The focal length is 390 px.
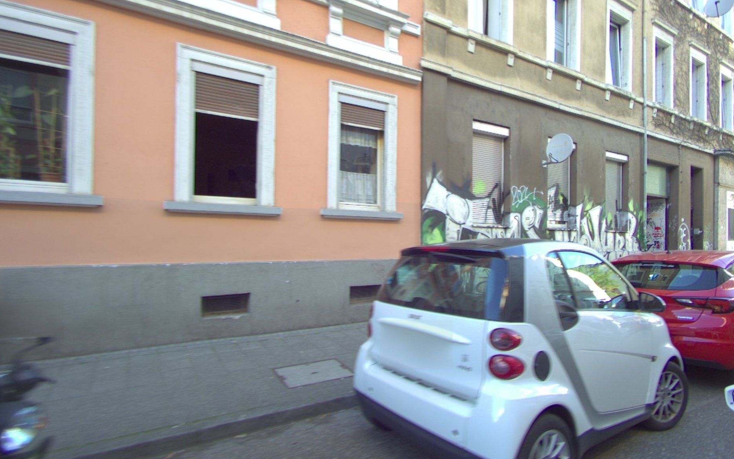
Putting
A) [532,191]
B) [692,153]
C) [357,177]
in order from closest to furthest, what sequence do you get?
[357,177], [532,191], [692,153]

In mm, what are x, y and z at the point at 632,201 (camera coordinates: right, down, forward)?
(7702, -784, 11263)

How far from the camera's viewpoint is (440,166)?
7346 mm

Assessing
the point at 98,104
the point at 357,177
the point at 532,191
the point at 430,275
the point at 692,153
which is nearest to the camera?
the point at 430,275

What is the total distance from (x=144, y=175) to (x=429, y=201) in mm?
4602

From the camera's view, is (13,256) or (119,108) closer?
(13,256)

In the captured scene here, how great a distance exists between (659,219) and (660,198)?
2.23 ft

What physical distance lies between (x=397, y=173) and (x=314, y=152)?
62.9 inches

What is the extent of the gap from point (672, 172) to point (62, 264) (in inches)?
623

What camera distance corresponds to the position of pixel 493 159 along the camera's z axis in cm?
854

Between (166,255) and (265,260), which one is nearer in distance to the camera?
(166,255)

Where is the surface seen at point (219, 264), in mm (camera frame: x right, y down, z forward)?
(-1998, 462, 5253)

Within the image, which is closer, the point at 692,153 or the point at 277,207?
the point at 277,207

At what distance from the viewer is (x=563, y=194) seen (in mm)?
9818

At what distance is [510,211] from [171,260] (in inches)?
264

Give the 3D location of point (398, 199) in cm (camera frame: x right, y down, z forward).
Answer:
(56, -51, 696)

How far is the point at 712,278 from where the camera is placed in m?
4.17

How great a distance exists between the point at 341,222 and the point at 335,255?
0.54 meters

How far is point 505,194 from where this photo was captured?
8502 mm

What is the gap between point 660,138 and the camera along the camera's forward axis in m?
12.1

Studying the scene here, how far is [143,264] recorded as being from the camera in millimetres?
4782

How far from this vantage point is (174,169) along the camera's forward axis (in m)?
5.09

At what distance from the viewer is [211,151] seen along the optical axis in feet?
34.4
